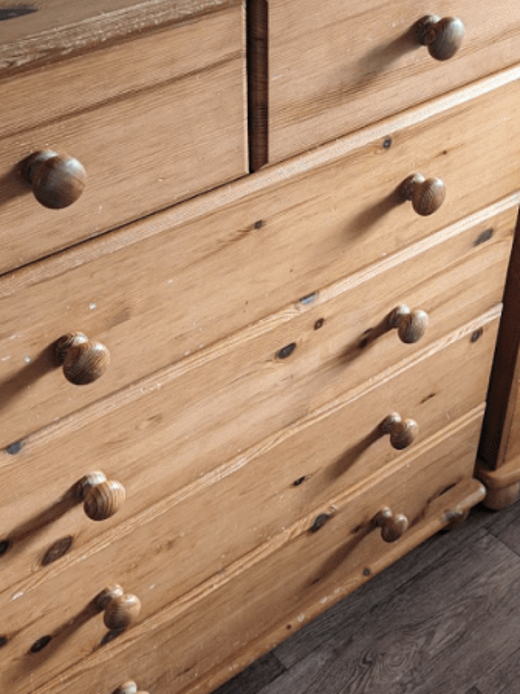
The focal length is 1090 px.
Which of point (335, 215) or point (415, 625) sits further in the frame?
point (415, 625)

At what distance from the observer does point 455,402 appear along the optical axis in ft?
5.13

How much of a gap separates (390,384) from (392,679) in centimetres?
46

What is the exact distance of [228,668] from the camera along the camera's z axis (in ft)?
4.93

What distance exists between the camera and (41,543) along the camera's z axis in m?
1.12

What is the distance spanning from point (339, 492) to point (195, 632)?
0.86ft

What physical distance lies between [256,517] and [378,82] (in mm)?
565

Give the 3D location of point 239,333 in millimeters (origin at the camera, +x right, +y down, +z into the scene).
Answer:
(-22, -15, 1160)

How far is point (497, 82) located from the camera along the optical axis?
1.22 metres

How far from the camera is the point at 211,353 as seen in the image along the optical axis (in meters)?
1.14

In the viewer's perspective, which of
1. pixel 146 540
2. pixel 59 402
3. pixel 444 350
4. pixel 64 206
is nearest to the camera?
pixel 64 206

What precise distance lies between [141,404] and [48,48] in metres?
0.41

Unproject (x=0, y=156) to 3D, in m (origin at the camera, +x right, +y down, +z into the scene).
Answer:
(-0.20, -0.15, 0.86)

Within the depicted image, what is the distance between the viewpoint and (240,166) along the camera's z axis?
1032mm

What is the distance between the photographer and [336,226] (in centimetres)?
117

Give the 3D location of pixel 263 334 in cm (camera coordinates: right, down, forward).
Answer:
(0, -1, 118)

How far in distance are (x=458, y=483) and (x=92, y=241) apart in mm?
924

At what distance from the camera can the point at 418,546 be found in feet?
5.74

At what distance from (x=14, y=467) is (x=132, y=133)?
0.34 meters

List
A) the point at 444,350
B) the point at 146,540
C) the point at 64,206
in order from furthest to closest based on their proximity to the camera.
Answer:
the point at 444,350
the point at 146,540
the point at 64,206

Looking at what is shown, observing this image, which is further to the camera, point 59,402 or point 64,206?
point 59,402

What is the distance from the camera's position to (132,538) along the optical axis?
123 cm

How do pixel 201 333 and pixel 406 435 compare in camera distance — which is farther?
pixel 406 435
